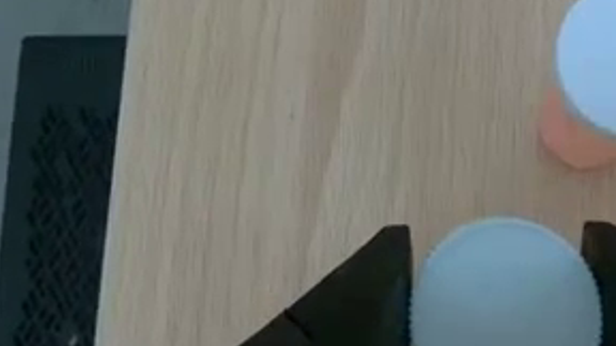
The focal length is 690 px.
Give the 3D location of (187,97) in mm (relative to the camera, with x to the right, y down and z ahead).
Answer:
(-29, -19, 180)

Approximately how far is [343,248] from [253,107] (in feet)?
0.136

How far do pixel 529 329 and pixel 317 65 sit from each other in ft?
0.334

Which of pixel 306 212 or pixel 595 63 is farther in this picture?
pixel 306 212

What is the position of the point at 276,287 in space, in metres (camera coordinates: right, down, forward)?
(-0.006, 0.027, 0.169)

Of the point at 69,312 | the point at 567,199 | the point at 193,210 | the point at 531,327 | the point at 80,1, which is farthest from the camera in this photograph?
the point at 80,1

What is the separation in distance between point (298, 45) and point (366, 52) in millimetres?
17

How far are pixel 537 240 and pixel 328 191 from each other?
3.27 inches

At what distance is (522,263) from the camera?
0.089m

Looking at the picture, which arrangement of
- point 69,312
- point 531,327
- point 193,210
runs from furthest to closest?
1. point 69,312
2. point 193,210
3. point 531,327

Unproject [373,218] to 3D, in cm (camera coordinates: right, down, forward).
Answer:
(1.6, 1.1, 16.6)

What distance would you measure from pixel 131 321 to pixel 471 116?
9.5 centimetres

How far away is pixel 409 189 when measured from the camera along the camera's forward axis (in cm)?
16.4

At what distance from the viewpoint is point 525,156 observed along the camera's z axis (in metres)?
0.158

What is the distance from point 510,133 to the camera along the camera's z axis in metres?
0.160

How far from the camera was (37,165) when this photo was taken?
2.340 feet

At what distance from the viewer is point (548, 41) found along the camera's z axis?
0.524 feet

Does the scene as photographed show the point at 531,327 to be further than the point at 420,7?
No

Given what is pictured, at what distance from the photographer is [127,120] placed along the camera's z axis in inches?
7.19

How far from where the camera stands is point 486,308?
0.289ft

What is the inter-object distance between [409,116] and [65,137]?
602 millimetres

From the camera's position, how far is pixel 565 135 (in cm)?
13.5

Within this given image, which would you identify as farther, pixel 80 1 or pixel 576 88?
pixel 80 1
